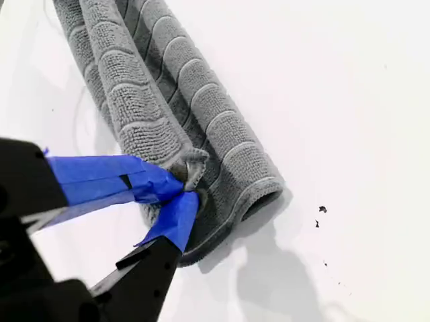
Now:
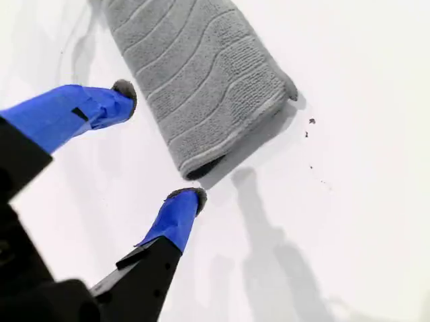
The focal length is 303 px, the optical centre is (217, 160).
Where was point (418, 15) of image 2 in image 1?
[400, 55]
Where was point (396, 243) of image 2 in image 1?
[394, 310]
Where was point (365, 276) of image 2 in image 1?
out of view
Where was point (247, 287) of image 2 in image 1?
out of view
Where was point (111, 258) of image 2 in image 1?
hidden
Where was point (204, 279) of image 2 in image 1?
out of view
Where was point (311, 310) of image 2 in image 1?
out of view
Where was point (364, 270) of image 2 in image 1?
out of view
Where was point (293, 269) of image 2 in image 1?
out of view
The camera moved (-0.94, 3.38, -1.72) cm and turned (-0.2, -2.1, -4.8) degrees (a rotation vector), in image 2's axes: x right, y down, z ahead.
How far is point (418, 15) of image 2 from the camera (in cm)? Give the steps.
In image 1: (400, 55)
Lens distortion: small
Corrected for the turn = (400, 55) rotated by (0.2, 2.1, 4.8) degrees = (424, 68)
Disparity in y = 68 - 15 = 53 px
Pixels from centre = 68 - 160 = -92 px
Depth = (focal length × move down - pixels from centre × move ahead) / disparity = (303 × 3.38 - (-92) × (-1.72)) / 53 = (1024.14 - 158.24) / 53 = 865.9 / 53 = 16.3 cm
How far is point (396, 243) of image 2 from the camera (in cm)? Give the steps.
In image 1: (394, 310)
Lens distortion: small
Corrected for the turn = (394, 310) rotated by (0.2, 2.1, 4.8) degrees = (395, 327)
Disparity in y = 327 - 243 = 84 px
Pixels from centre = 327 - 160 = 167 px
Depth = (focal length × move down - pixels from centre × move ahead) / disparity = (303 × 3.38 - 167 × (-1.72)) / 84 = (1024.14 - (-287.24)) / 84 = 1311.38 / 84 = 15.6 cm
